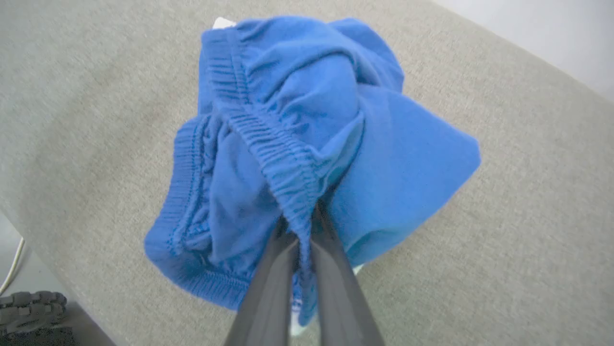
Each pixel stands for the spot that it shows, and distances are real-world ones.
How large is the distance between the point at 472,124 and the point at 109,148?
0.29 meters

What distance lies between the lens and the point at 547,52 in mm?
375

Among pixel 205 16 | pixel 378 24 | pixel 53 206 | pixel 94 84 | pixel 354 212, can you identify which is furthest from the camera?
pixel 378 24

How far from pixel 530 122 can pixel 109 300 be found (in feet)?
1.19

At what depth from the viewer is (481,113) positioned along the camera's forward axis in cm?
20.4

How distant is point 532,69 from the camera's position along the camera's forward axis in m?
0.26

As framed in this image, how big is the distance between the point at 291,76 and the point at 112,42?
21.4cm

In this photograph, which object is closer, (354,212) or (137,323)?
(354,212)

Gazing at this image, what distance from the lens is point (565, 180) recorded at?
18.6 cm

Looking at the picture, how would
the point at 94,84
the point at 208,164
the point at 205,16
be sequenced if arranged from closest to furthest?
the point at 208,164 → the point at 94,84 → the point at 205,16

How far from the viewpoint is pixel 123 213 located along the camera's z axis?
16.2 centimetres

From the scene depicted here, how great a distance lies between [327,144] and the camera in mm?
86

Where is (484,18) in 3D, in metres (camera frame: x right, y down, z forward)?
(0.316, -0.270, 0.400)

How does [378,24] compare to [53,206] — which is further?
[378,24]

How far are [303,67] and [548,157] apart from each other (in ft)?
0.77

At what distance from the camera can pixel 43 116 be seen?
0.18m

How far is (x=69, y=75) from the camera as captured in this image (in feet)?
0.64

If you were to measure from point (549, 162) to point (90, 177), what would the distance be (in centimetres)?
36.5

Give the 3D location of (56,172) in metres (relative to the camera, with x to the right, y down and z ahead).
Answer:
(-0.188, 0.000, 0.173)

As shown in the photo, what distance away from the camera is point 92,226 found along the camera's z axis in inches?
6.35

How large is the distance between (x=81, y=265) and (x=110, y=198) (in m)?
0.05

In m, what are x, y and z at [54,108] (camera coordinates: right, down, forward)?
(-0.206, -0.053, 0.186)

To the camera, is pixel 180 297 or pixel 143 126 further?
pixel 143 126
